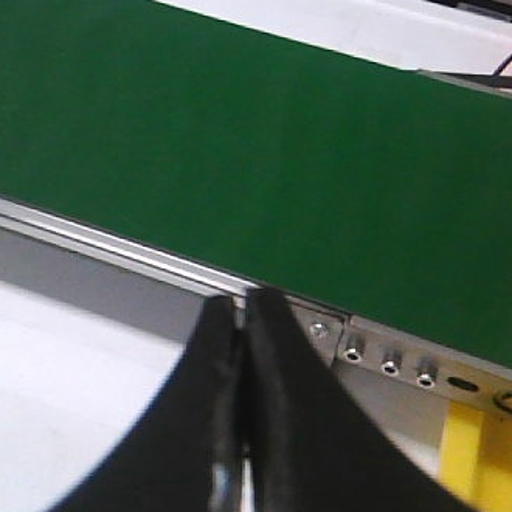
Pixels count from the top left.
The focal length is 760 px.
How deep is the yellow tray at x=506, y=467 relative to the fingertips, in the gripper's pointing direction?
163 millimetres.

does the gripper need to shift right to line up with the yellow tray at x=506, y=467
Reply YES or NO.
YES.

